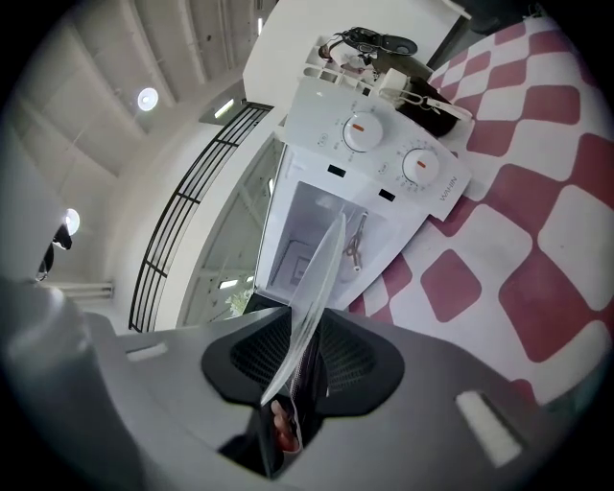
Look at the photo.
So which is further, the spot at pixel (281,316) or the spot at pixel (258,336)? The spot at pixel (281,316).
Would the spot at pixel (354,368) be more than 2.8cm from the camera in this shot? Yep.
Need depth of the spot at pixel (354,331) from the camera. Approximately 7.3cm.
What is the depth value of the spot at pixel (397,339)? Approximately 6.1cm.
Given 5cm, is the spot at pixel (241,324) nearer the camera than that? Nope.
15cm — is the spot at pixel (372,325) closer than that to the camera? Yep.
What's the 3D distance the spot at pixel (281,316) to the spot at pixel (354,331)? Approximately 5.1cm.
